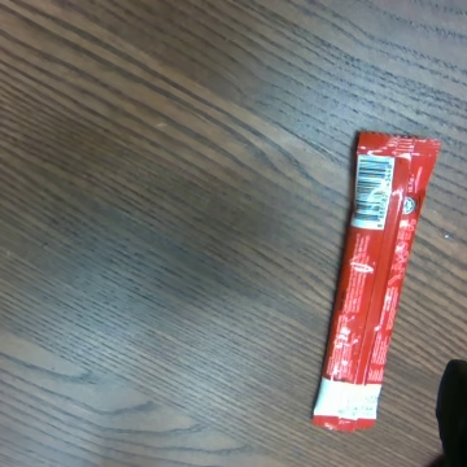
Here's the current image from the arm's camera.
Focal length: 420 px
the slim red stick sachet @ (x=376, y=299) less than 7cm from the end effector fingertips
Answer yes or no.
No.
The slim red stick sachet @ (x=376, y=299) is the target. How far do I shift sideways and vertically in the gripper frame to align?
Right by 8.2cm; down by 4.6cm.
